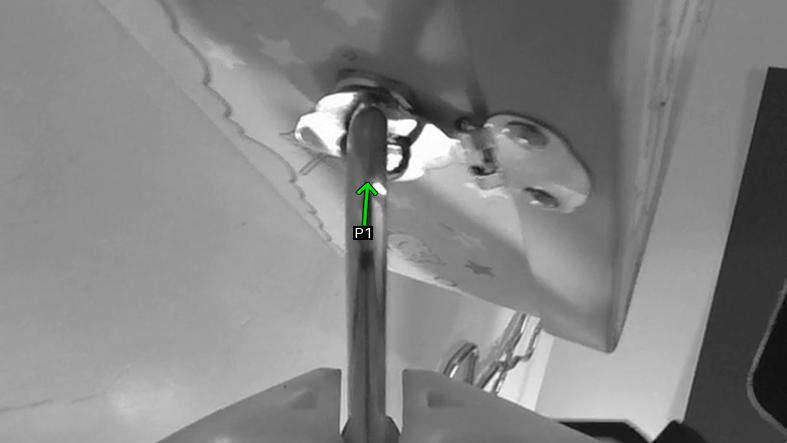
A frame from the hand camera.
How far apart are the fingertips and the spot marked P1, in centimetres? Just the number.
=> 3.8
